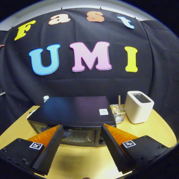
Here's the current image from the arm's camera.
What's the range from the camera to the toaster oven @ (73,112) in cm? Answer in JSON.
Answer: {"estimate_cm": 28.5}
Is point (34,60) further away from the camera than point (125,86)? Answer in JSON.
Answer: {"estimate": false}
how far apart the toaster oven @ (73,112) and point (20,127)
Report lengths in cm. Answer in JSON.
Answer: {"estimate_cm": 46.4}
Distance from camera: which is greater, point (68,81) or point (51,134)? Answer in JSON.
Answer: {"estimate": "point (68,81)"}
how far away is point (35,91) from the camera in this shot
Report lengths in cm. Answer in JSON.
Answer: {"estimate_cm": 69.2}
